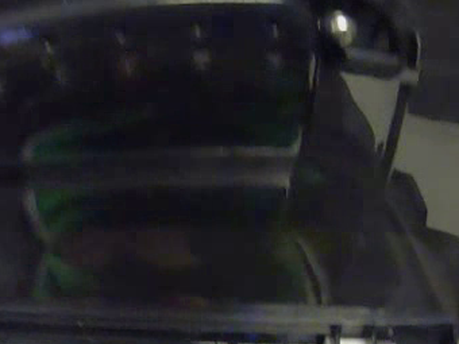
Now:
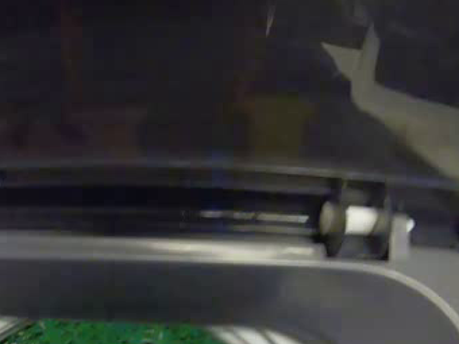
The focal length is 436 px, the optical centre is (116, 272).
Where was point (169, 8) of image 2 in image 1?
[223, 214]
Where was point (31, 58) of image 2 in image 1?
[113, 243]
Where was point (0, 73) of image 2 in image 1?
[87, 251]
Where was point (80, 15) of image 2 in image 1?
[152, 218]
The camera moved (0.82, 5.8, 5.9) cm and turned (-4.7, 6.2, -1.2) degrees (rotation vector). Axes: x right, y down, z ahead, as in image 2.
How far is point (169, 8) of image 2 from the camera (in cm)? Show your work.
In image 1: (223, 214)
Lens distortion: too large to triangulate
Depth ≈ 11.6 cm
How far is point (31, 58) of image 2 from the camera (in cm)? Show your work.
In image 1: (113, 243)
Lens distortion: too large to triangulate
Depth ≈ 13.9 cm
